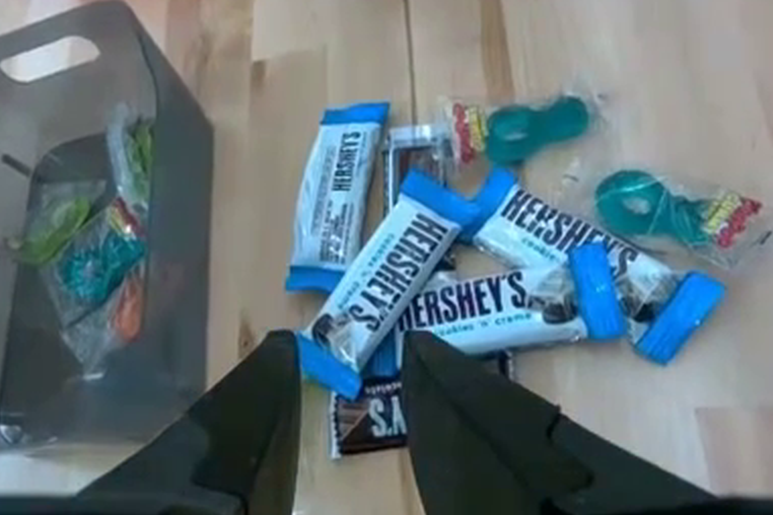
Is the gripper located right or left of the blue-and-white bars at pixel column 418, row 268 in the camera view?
Left.
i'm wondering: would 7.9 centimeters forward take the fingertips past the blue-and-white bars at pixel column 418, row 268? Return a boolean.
False
